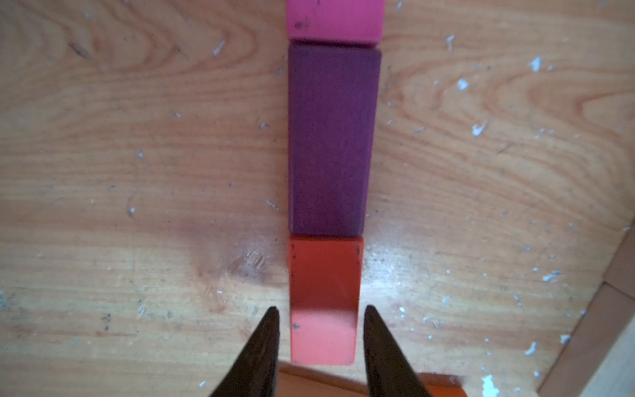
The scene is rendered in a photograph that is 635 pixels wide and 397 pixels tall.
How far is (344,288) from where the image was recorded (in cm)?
8.7

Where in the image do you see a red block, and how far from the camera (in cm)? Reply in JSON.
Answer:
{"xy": [322, 299], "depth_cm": 8.8}

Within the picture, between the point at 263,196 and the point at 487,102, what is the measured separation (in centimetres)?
9.6

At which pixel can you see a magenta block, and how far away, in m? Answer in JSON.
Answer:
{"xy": [335, 18], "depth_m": 0.065}

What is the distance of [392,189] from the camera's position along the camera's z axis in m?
0.095

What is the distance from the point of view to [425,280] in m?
0.108

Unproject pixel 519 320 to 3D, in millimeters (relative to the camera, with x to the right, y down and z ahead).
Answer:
(103, 63, 115)

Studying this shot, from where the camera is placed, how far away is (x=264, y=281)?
108mm

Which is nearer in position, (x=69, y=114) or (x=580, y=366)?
(x=69, y=114)

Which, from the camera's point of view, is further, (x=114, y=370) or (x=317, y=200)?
(x=114, y=370)

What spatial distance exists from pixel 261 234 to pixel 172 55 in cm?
7.3

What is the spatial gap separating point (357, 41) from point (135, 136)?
90mm

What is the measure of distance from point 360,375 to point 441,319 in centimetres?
5.4

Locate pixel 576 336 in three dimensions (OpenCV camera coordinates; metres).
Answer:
(0.134, 0.071, 0.116)

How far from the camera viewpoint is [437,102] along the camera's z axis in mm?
86

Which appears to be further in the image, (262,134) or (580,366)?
(580,366)

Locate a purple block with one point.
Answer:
(331, 137)

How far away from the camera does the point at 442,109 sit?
0.087 meters

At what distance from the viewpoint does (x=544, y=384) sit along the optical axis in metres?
0.127

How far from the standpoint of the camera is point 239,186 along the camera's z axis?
9.4 cm
